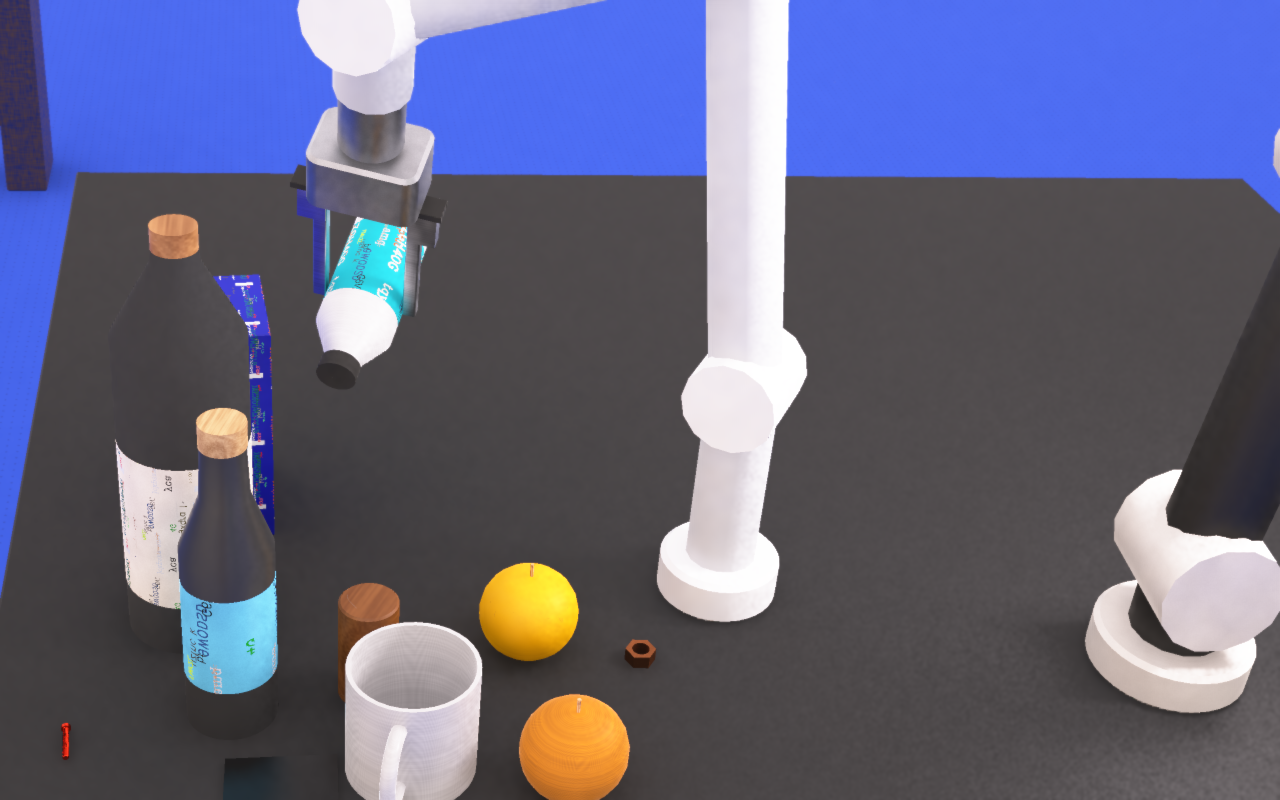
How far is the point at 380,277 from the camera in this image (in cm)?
132.3

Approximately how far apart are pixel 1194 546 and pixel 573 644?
441 mm

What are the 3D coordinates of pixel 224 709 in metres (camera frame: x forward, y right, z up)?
(1.146, -0.270, -0.201)

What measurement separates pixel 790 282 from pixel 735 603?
555 mm

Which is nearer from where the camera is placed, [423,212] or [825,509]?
[423,212]

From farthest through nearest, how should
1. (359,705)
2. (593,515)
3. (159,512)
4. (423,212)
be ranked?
(593,515) → (423,212) → (159,512) → (359,705)

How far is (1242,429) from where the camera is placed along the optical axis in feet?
3.877

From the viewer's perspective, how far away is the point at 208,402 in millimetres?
1126

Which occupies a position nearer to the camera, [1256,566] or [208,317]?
[208,317]

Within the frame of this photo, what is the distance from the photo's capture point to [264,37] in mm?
4551

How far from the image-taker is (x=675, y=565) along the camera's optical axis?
4.289 ft

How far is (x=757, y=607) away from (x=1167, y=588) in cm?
29.4

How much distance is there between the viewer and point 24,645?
1.219m

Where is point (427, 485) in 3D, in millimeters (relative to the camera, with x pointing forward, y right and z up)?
(1423, -172, -69)

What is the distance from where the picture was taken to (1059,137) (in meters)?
4.486

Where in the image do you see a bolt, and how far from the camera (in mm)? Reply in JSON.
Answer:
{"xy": [65, 731], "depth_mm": 1146}

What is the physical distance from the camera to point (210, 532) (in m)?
1.081

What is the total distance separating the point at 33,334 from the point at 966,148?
7.509 feet
